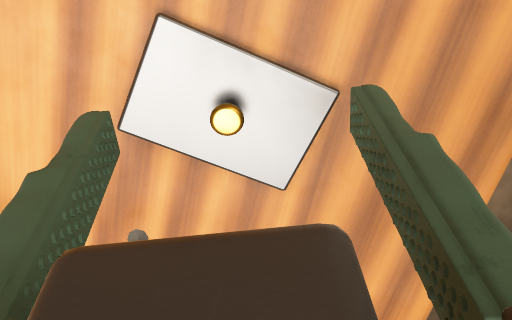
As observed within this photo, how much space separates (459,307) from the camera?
8.6 cm

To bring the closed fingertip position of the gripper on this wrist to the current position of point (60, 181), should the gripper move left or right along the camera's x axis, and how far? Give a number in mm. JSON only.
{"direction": "left", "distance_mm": 42}

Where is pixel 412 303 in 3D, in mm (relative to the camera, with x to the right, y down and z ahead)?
(137, 125, 425)

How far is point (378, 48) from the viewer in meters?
0.313

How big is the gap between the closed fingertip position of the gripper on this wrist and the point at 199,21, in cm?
15.4

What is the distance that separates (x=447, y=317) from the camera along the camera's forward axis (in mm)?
94

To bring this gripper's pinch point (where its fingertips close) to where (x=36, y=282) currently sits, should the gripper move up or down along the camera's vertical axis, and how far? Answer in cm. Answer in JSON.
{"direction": "down", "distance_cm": 3.9}

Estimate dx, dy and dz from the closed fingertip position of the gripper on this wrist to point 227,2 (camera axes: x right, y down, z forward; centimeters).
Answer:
(-0.9, -8.2, 12.8)

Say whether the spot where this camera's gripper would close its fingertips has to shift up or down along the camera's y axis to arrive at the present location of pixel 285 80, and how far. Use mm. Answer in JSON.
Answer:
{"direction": "up", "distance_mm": 38}

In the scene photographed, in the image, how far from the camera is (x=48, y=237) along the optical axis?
108mm

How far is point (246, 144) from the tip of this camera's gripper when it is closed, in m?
0.169

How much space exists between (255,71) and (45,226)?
220mm

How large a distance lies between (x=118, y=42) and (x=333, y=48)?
0.136m

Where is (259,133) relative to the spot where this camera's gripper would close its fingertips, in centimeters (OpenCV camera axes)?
(1.0, -0.4, 16.5)

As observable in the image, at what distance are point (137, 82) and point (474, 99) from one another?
0.743 feet

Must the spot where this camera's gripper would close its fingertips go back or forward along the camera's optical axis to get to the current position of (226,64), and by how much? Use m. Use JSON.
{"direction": "forward", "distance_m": 0.141}

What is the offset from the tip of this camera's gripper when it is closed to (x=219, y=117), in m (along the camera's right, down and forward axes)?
(-0.015, -0.013, 0.141)

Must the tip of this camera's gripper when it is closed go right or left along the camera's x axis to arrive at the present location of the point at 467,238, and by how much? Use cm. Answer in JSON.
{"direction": "right", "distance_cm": 4.8}

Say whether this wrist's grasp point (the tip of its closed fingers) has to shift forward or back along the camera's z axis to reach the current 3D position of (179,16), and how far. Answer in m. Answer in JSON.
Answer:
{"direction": "forward", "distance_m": 0.131}

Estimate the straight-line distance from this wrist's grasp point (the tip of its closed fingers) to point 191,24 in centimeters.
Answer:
15.4
